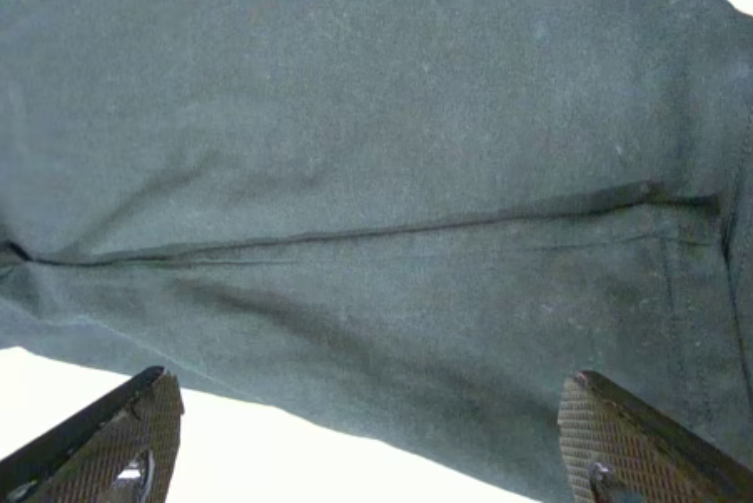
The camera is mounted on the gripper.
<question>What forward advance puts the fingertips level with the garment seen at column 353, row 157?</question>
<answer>About 14.8 cm.</answer>
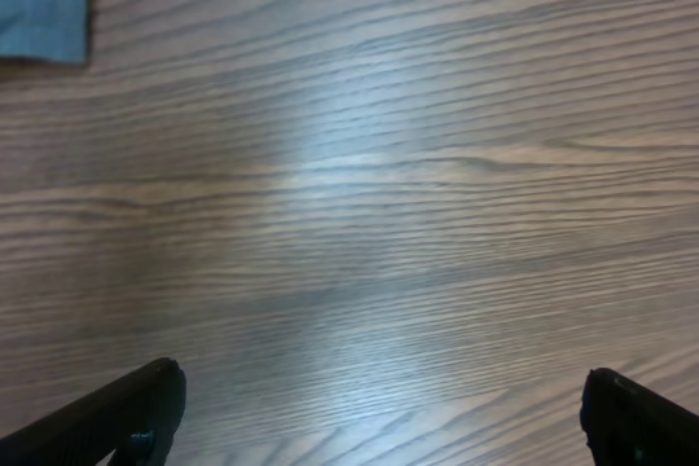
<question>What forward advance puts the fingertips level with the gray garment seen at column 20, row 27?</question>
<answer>About 10.4 cm.</answer>
